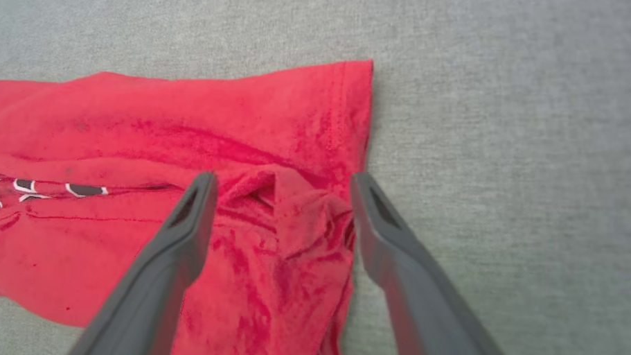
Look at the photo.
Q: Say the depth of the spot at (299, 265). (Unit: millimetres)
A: Its depth is about 138 mm.
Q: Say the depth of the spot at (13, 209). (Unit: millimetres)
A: Its depth is about 191 mm.
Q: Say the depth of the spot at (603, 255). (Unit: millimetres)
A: Its depth is about 126 mm.
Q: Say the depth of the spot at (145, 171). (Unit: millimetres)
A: Its depth is about 165 mm.
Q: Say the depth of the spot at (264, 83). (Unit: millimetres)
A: Its depth is about 156 mm.
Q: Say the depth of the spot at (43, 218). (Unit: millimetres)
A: Its depth is about 183 mm.
